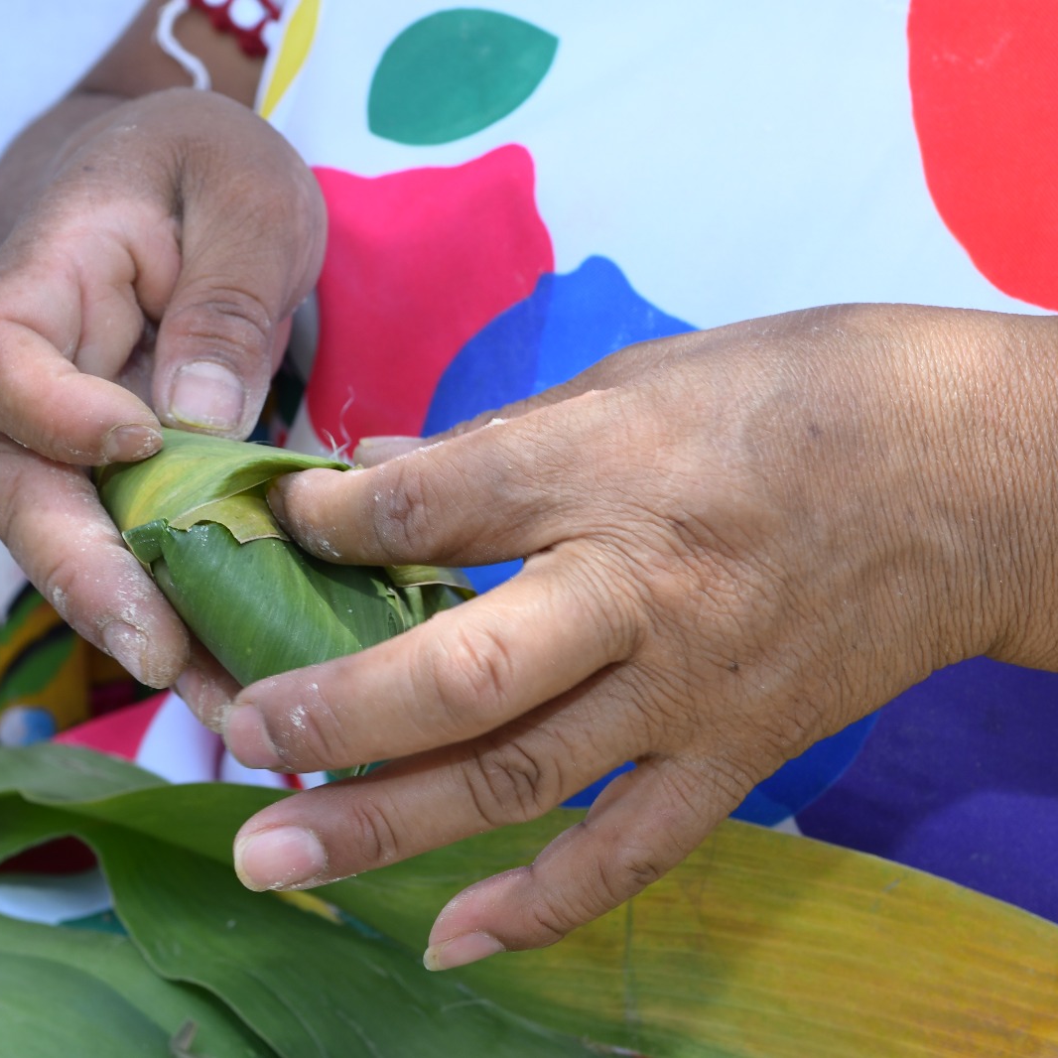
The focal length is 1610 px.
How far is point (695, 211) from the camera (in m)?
0.379
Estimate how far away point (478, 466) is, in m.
0.296
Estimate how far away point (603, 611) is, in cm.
28.9
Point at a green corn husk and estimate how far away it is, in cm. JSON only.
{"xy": [258, 561], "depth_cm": 30.9}
